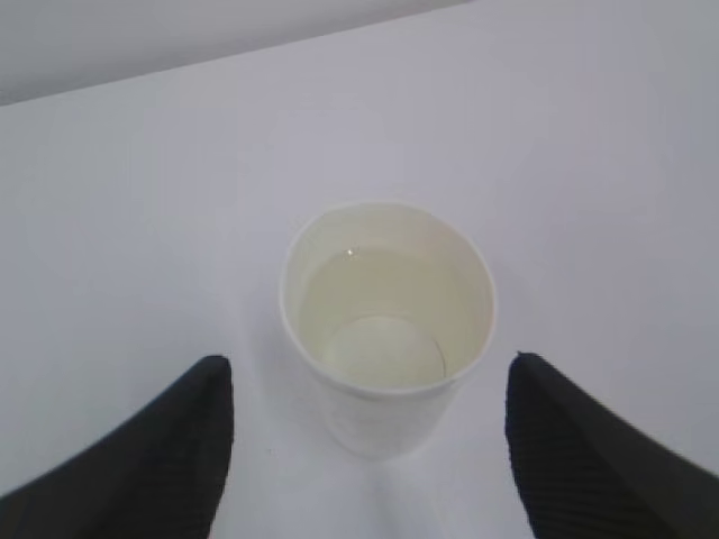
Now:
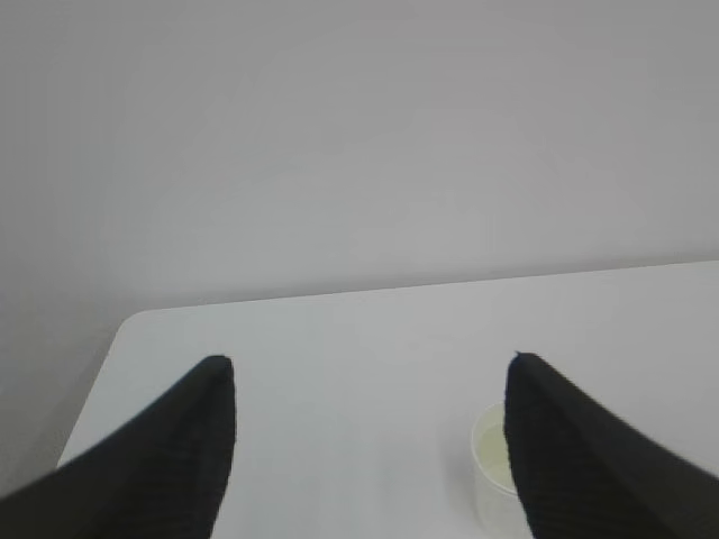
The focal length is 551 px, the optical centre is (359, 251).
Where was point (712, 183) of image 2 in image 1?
out of view
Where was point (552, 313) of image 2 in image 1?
[399, 73]
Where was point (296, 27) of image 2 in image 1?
out of view
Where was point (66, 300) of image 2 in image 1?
out of view
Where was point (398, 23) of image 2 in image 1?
out of view
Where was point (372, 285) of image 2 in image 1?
[108, 80]
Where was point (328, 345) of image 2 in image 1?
[26, 186]
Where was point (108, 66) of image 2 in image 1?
out of view
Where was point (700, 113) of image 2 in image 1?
out of view
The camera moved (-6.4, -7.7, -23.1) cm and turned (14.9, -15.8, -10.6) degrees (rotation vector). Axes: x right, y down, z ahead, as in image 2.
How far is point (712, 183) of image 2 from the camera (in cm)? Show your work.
Match in image 1: out of view, so can't triangulate
Depth by eye ≈ 62.9 cm
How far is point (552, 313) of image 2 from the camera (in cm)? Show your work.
Match in image 1: (399, 73)
Lens distortion: small
With the camera's turn undone = (399, 73) rotated by (-14.9, 15.8, 10.6) degrees = (573, 240)
Shift in y = 240 − 313 = -73 px
Pixels from centre = 240 − 251 = -11 px
Depth = (focal length × move down − pixels from centre × move ahead) / shift = (551 × (-7.7) − (-11) × (-23.1)) / (-73) = (-4242.7 − 254.1) / (-73) = -4496.8 / (-73) = 61.6 cm
